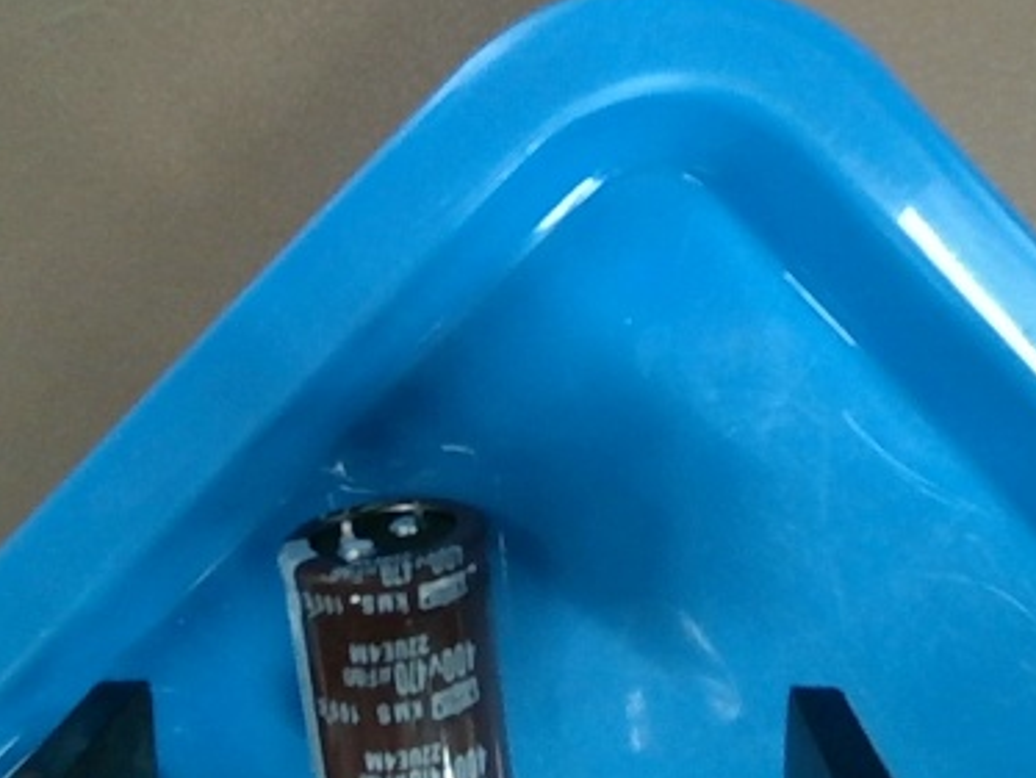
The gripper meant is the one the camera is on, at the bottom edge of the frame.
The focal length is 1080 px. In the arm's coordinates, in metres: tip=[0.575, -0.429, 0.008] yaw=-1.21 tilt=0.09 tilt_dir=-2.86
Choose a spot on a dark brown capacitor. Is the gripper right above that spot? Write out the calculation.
Dark brown capacitor: pixel (394, 690)
Where the gripper would land: (470, 744)
Gap right in the picture ≈ -0.009 m
Gap up in the picture ≈ 0.017 m
Picture right, in the arm's axes = (cos(yaw), sin(yaw)) = (cos(-1.21), sin(-1.21)) = (0.353, -0.936)
Picture up, in the arm's axes = (-sin(yaw), cos(yaw)) = (0.936, 0.353)
Move = gap right × picture right + gap up × picture up = -0.009 × (0.353, -0.936) + 0.017 × (0.936, 0.353) = (0.013, 0.014) m
Target = tip + move = (0.575, -0.429) + (0.013, 0.014) = (0.588, -0.415) m
Length of the move = √(0.013² + 0.014²) = 0.019 m
Lined up (within 0.02 m)? 0.019 < 0.02, so yes
